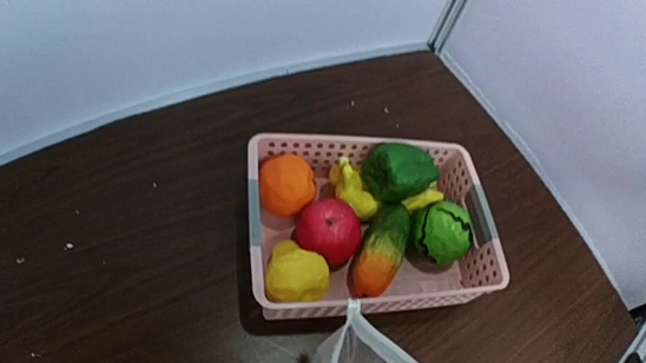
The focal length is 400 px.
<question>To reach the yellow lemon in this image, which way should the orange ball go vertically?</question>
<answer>down</answer>
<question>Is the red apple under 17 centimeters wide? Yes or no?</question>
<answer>Yes.</answer>
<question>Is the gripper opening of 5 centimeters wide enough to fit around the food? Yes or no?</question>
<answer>No.</answer>
